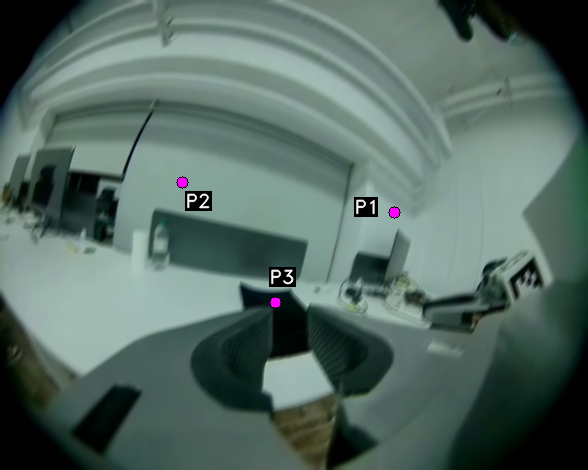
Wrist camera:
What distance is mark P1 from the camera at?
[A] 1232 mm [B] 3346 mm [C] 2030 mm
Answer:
A
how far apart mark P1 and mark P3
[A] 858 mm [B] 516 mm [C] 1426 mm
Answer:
C
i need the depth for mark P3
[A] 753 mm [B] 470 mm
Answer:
B
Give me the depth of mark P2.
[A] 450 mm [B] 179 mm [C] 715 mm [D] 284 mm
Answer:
C
